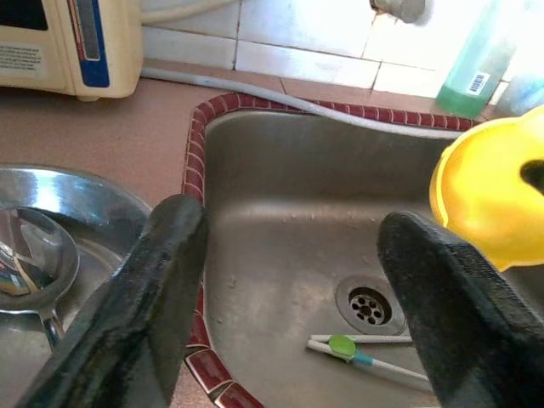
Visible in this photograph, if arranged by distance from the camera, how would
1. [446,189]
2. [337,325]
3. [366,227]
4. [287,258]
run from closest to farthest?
[446,189], [337,325], [287,258], [366,227]

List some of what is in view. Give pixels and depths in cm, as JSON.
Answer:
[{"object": "drain", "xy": [367, 304], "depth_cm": 40.4}, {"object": "ladle", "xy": [30, 264], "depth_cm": 17.1}, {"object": "toothbrush", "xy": [361, 358], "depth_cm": 34.3}]

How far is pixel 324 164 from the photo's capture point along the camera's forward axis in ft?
1.415

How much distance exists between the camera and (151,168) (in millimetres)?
244

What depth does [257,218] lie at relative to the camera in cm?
44.4

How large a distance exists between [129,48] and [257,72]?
0.199 meters

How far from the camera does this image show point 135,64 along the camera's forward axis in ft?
0.953

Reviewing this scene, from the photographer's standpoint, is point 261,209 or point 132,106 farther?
point 261,209

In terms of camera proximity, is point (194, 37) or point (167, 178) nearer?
point (167, 178)

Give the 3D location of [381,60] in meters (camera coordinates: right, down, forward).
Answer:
(0.146, -0.191, 0.460)

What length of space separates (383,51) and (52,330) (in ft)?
1.527

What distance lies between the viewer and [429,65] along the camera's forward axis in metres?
0.476

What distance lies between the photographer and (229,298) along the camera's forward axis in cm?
36.2

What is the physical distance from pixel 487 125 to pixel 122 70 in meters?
0.280

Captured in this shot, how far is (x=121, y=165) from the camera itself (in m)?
0.241

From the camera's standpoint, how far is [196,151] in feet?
0.913

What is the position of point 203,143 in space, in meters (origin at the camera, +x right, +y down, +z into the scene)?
(-0.061, -0.052, 0.299)

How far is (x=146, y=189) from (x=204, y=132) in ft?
0.357
